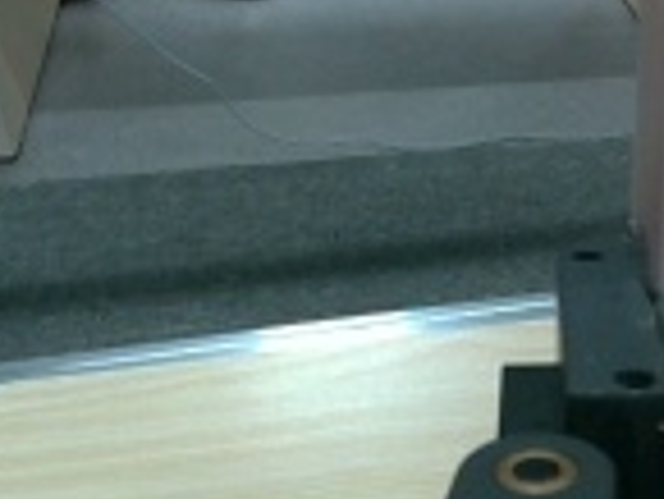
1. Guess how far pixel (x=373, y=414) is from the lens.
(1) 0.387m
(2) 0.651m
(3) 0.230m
(1) 0.387m
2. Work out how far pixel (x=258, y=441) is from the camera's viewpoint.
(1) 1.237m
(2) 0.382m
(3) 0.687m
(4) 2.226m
(2) 0.382m
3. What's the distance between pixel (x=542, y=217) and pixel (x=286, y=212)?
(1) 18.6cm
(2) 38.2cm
(2) 38.2cm
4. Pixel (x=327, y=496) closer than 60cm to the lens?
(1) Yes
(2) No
(1) Yes
